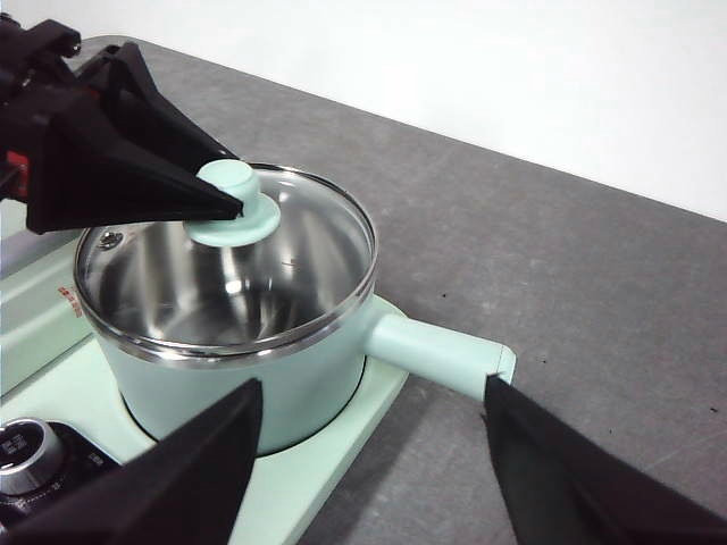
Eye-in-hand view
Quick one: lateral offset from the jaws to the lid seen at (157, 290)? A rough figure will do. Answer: 11 centimetres left
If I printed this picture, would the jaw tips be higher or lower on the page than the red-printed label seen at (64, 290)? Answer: Lower
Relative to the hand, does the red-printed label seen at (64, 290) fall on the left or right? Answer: Left
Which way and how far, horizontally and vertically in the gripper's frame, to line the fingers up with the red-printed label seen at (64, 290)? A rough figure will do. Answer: 19 centimetres left / 6 centimetres down
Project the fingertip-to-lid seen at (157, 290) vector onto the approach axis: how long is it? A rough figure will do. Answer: 14 centimetres
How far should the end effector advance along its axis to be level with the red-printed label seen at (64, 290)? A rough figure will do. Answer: 19 centimetres
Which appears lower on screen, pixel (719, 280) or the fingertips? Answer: The fingertips
